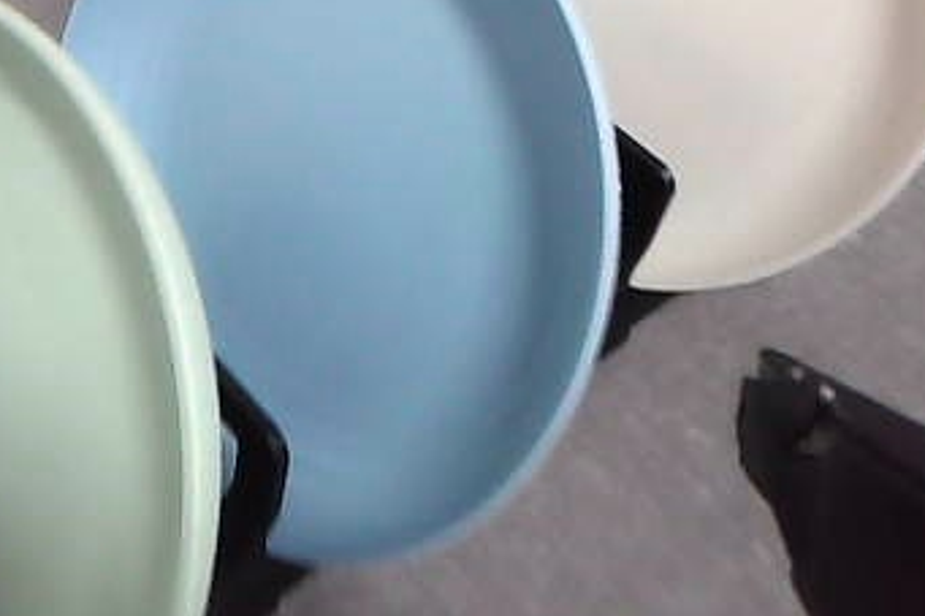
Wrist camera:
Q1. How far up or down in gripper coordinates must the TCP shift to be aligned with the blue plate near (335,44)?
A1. down by 26 millimetres

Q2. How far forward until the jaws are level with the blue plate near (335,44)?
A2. approximately 233 millimetres

